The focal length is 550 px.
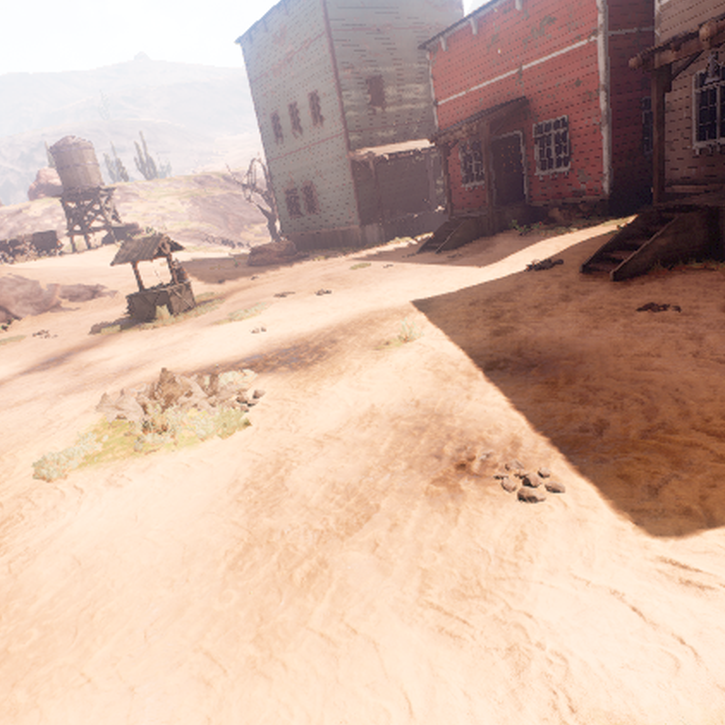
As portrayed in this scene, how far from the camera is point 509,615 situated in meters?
3.12

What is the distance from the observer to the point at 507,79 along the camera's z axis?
59.6 feet

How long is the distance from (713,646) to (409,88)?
27.4m

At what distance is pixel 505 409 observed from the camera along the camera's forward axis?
5.80 metres

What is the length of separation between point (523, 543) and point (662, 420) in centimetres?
216

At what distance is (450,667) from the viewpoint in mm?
2842

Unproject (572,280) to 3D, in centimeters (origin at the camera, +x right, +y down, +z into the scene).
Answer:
(396, -154, 1069)

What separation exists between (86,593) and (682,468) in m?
4.57

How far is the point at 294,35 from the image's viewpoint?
998 inches

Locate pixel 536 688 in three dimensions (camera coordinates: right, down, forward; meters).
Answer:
(0.84, 1.58, 2.67)

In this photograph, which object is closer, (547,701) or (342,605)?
(547,701)

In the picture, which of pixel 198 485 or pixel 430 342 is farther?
pixel 430 342

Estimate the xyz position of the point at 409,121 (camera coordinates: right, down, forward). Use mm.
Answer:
(2176, -11397, 26503)

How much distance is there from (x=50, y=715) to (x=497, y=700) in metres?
2.42

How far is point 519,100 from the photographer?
1796 centimetres

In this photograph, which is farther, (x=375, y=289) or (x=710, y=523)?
(x=375, y=289)

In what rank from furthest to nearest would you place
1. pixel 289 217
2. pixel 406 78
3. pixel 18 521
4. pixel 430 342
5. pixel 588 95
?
pixel 289 217, pixel 406 78, pixel 588 95, pixel 430 342, pixel 18 521

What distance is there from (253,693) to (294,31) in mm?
28136

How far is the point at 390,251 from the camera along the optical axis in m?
21.1

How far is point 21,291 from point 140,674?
23.9 m

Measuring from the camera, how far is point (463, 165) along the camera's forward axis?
70.3 feet

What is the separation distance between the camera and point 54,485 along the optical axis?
5.94 metres

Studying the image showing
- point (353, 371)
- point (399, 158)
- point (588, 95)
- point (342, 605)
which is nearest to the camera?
point (342, 605)
